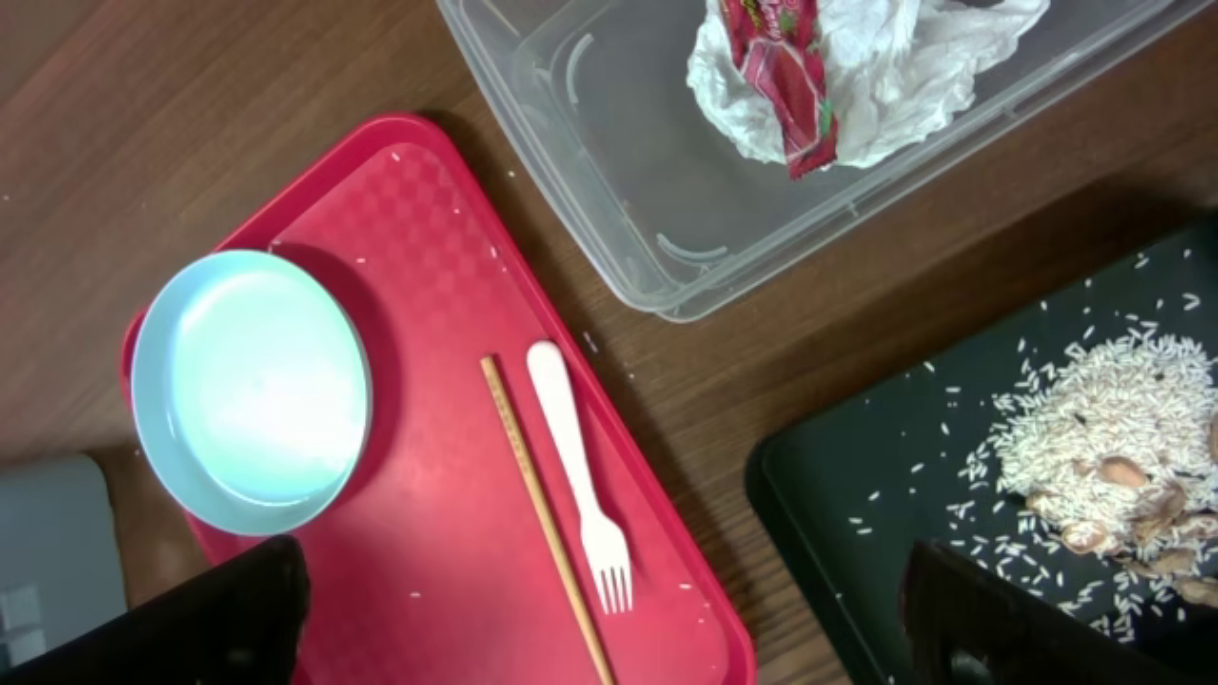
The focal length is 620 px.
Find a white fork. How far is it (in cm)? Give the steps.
Location: (606, 550)
Opposite edges: (542, 341), (625, 610)
Size in pixels = sqrt((625 - 542)^2 + (610 - 341)^2) = 282 px
Actual size: about 16.4 cm
Depth = focal length * actual size / size in pixels = 620 * 16.4 / 282 = 36.1 cm
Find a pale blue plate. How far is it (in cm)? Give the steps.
Location: (252, 392)
Opposite edges: (251, 252), (251, 533)
Size in pixels = 533 - 252 = 281 px
Actual size: about 18.5 cm
Depth = focal length * actual size / size in pixels = 620 * 18.5 / 281 = 40.8 cm
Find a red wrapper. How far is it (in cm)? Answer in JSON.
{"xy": [788, 69], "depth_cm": 29.0}
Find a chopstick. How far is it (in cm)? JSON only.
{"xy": [488, 360], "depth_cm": 37.2}
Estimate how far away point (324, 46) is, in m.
0.40
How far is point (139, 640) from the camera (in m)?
0.06
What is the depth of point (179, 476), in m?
0.42
